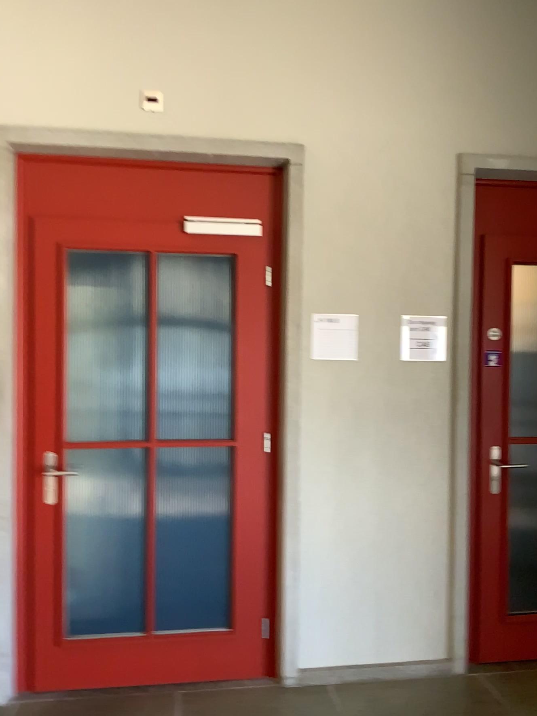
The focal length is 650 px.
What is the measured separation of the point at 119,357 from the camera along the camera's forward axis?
303 centimetres

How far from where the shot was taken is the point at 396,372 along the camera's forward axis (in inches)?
120

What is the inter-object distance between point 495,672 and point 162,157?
2.89 metres

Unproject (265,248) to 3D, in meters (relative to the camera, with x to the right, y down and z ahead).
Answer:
(-0.01, -0.51, 3.04)

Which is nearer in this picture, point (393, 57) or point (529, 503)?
point (393, 57)

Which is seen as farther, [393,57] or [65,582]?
[65,582]

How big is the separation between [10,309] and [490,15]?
2605 millimetres

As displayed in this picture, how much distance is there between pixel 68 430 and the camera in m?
3.77

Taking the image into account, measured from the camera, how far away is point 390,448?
306 centimetres

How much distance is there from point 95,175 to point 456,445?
209 cm

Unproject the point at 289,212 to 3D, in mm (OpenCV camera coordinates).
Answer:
(98, -670, 2978)

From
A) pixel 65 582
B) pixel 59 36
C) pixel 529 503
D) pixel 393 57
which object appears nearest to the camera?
pixel 59 36

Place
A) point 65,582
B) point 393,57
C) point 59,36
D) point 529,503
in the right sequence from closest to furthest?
point 59,36
point 393,57
point 529,503
point 65,582

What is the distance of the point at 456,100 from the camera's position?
3.06 meters

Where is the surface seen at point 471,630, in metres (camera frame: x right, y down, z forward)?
(0.99, 1.32, 3.16)

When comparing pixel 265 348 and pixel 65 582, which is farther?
pixel 65 582

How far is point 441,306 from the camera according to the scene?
308 centimetres

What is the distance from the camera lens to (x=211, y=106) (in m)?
2.90

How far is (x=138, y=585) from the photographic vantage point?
3.80 meters

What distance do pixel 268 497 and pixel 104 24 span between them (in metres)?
2.24

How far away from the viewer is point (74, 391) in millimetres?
3740

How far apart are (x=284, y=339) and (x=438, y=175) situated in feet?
3.50

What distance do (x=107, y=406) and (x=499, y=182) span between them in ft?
7.87
